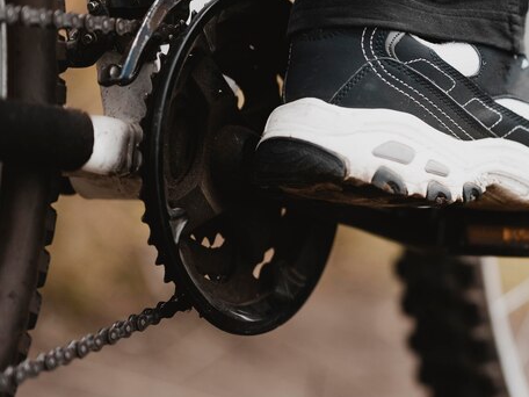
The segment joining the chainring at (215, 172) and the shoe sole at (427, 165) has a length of 12.5 cm.
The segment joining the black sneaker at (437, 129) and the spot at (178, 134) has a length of 14.8 cm.
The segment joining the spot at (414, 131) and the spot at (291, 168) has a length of 7.7 cm.
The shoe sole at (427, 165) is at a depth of 87.8 cm.
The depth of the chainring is 90.9 cm.
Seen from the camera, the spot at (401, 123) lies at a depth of 88.2 cm.
